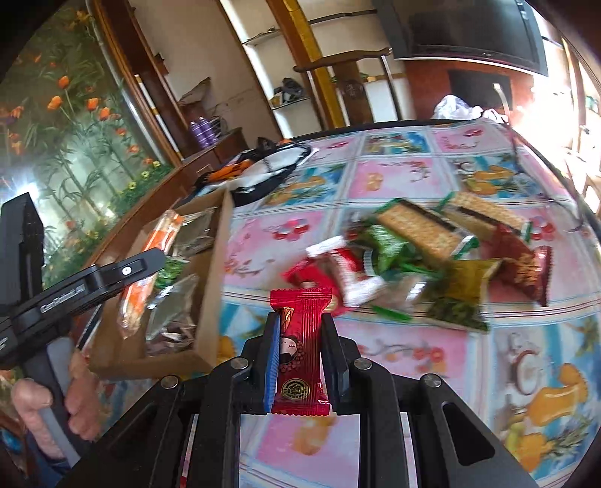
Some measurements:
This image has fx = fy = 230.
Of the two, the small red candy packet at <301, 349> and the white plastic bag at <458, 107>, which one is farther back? The white plastic bag.
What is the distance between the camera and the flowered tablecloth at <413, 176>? 279 mm.
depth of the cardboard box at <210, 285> 220 mm.
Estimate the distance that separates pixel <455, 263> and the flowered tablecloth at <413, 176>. 187 mm.
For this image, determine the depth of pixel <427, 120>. 422 mm.
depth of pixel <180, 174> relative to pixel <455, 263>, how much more 1097 mm.
